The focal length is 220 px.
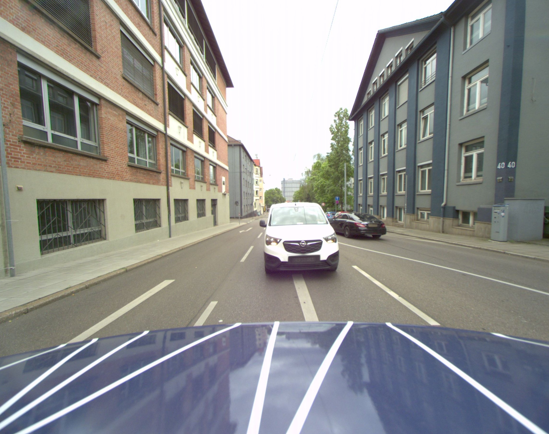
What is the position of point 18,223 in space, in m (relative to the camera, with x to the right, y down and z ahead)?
(-6.42, 0.16, 5.53)

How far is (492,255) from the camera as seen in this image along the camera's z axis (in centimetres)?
812

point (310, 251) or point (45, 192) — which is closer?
point (310, 251)

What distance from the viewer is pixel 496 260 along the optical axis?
7216 mm

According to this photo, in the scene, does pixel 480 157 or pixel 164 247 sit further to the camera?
pixel 480 157

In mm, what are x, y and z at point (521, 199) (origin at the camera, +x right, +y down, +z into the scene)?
(11365, -791, 9845)

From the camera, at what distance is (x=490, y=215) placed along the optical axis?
10.5 metres

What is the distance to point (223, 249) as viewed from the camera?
33.6ft

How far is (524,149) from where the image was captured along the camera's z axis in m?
9.63

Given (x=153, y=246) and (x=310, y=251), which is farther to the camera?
(x=153, y=246)

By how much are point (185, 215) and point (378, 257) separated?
13117 mm

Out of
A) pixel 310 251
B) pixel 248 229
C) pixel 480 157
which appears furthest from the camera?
pixel 248 229

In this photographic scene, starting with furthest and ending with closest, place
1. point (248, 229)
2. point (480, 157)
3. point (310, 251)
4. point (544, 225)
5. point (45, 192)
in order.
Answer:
1. point (248, 229)
2. point (480, 157)
3. point (544, 225)
4. point (45, 192)
5. point (310, 251)

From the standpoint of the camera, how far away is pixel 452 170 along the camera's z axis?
12.8 m

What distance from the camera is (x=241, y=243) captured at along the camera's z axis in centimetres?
1181

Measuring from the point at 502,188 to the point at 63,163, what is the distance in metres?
17.2

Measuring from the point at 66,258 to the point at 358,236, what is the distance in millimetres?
11142

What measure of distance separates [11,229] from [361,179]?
2845 cm

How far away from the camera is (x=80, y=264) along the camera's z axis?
706cm

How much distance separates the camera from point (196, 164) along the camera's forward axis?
17.9 meters

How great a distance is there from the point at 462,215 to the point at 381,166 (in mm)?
10308

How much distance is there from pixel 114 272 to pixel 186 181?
33.1 feet

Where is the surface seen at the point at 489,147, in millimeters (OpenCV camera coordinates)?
(10591, -3401, 10511)
